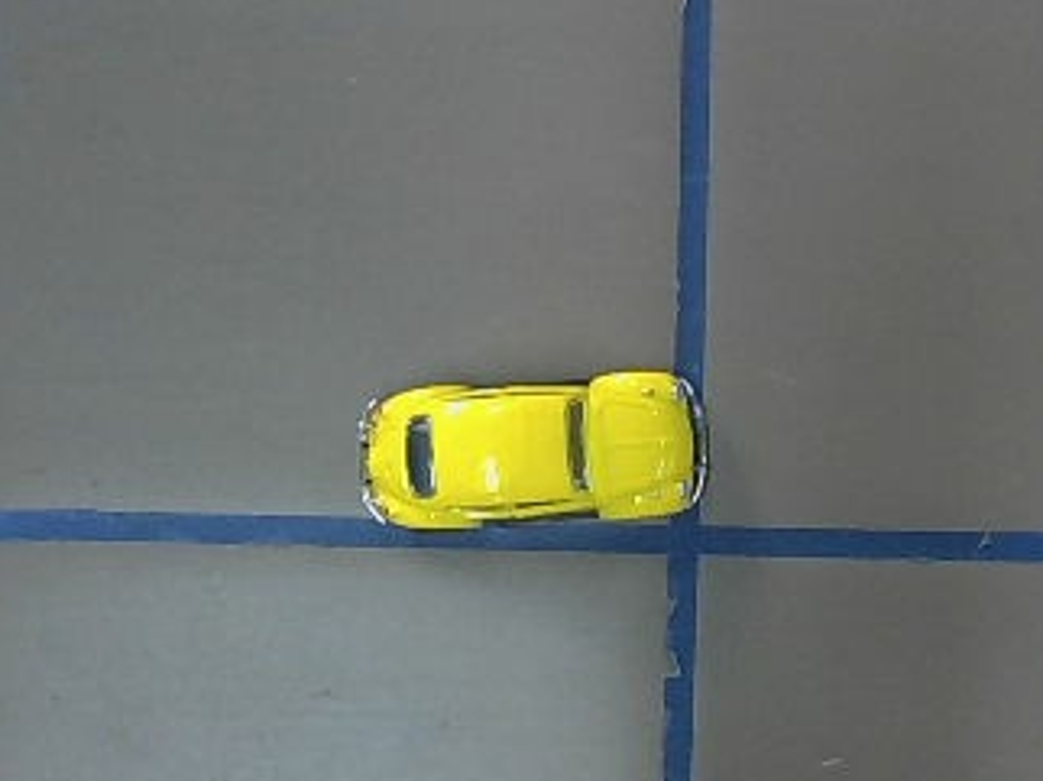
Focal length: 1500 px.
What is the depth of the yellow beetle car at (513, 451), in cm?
48.5
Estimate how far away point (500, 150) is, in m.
0.504
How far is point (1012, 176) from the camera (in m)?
0.506
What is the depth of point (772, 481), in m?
0.507
